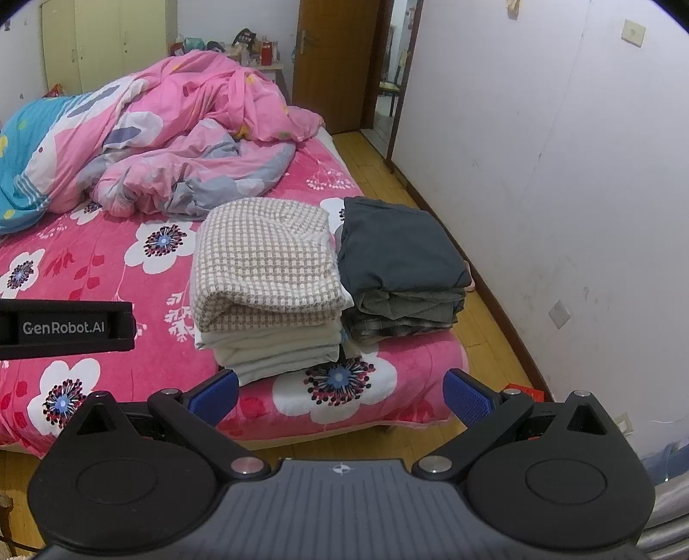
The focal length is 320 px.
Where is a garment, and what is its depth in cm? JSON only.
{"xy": [264, 267], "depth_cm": 46.5}
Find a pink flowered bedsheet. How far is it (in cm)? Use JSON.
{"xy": [87, 253], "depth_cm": 73.0}
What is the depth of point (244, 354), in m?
0.50
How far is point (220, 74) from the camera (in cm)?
102.9
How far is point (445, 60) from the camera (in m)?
1.34
